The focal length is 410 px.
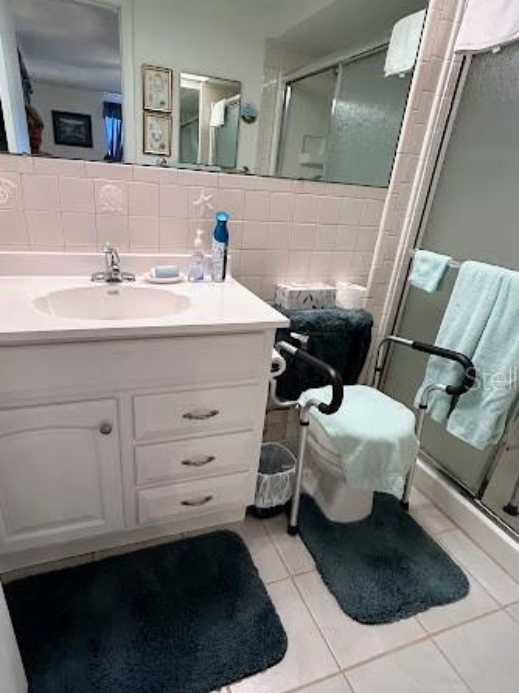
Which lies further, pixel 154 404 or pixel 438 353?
pixel 438 353

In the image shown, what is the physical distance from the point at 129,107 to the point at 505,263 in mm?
1391

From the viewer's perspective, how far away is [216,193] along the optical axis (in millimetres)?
1537

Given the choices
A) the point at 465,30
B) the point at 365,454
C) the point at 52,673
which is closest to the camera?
the point at 52,673

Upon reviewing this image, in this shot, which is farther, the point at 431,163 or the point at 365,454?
the point at 431,163

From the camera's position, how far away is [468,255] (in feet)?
5.51

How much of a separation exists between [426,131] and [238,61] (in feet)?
2.58

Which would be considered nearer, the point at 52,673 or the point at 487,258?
the point at 52,673

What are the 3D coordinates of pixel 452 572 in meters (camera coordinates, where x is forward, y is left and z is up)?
(1.40, -0.66, -0.79)

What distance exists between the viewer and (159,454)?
1.18 m

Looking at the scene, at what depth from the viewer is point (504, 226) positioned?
1.57 m

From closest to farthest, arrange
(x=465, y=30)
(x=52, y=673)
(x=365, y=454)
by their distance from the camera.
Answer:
(x=52, y=673) → (x=365, y=454) → (x=465, y=30)

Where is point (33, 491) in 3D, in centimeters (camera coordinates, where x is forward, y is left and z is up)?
(107, 62, -40)

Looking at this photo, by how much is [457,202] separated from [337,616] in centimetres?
157

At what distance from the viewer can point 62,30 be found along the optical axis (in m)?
1.26

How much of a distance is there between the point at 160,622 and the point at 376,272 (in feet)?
5.19

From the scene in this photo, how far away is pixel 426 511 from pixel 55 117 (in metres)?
1.96

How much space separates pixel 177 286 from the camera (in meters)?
1.41

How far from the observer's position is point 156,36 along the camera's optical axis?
4.46 ft

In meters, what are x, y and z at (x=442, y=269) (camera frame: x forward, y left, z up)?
(1.69, -0.71, 0.29)

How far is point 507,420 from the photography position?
1454 mm

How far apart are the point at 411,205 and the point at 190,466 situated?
4.61ft

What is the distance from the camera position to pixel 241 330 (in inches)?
44.5
